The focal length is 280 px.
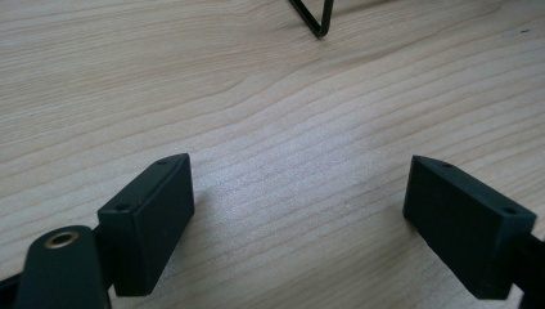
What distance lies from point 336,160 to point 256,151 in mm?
33

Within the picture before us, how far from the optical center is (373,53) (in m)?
0.14

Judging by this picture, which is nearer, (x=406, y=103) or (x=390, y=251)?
(x=390, y=251)

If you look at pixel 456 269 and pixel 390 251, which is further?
pixel 390 251

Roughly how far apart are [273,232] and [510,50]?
159 millimetres

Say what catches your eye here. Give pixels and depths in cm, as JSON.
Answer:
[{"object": "rack", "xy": [315, 22], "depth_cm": 14.9}]

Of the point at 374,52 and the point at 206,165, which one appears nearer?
the point at 206,165

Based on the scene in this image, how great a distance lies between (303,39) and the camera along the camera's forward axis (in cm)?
14.8

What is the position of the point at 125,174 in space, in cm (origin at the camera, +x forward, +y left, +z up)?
(11.0, 5.8, -0.8)

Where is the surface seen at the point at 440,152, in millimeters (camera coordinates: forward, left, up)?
(118, -72, 1)

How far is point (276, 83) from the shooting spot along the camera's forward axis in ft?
0.44

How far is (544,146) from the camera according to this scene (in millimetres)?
121

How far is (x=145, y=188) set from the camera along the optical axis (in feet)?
0.21

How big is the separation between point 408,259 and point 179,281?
80mm

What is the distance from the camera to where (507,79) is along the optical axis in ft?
0.45

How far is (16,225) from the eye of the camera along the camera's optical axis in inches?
3.94

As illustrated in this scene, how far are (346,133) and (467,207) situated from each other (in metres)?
0.06

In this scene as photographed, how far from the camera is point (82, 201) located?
105mm
